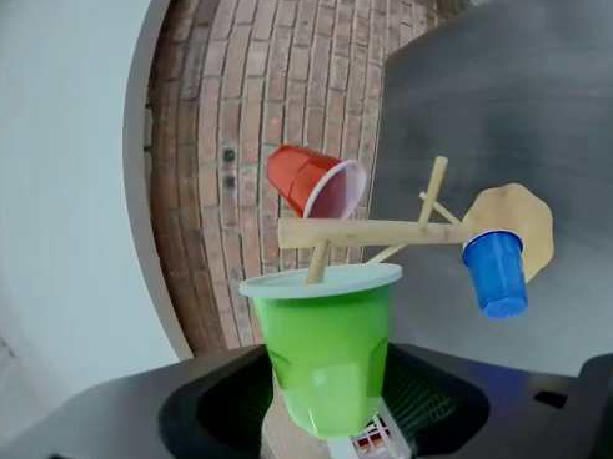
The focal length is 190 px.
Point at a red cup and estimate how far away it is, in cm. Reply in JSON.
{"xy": [312, 182], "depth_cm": 13.0}
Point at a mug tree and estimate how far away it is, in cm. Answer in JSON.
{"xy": [366, 232], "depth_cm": 14.2}
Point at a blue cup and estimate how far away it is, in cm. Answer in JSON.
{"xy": [497, 272], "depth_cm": 14.9}
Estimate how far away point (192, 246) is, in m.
0.512
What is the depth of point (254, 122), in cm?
43.7
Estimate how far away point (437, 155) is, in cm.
35.1
